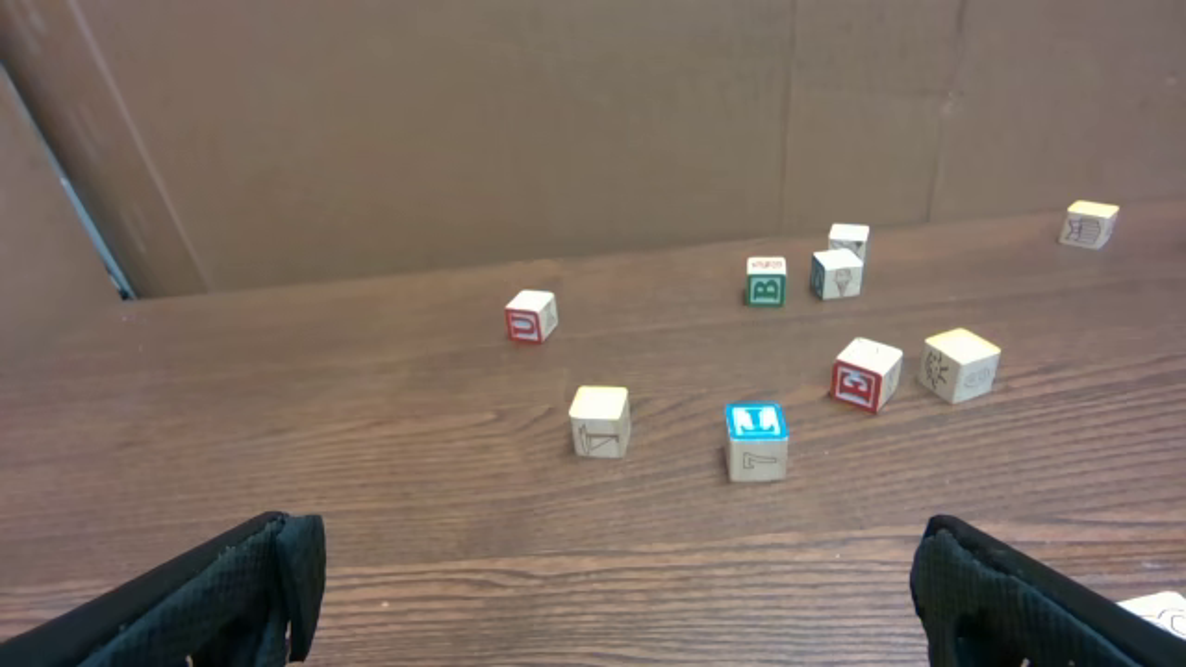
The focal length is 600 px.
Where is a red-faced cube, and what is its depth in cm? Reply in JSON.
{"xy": [866, 369], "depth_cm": 35.1}
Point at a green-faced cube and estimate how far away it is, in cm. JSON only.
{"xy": [764, 267], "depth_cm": 47.7}
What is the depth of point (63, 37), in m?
0.55
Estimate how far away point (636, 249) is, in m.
0.63
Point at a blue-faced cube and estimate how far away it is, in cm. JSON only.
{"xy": [760, 436], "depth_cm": 31.0}
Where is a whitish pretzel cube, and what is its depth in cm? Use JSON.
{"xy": [960, 358], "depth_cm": 35.0}
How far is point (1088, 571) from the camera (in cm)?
25.8
